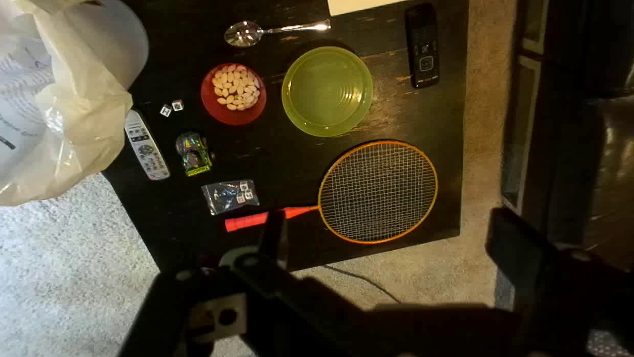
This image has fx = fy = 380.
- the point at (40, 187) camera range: 45.2 cm
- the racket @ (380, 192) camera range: 91.6 cm
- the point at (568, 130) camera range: 102.1 cm
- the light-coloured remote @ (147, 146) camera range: 78.7 cm
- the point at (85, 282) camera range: 150.1 cm
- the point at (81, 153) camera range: 43.7 cm
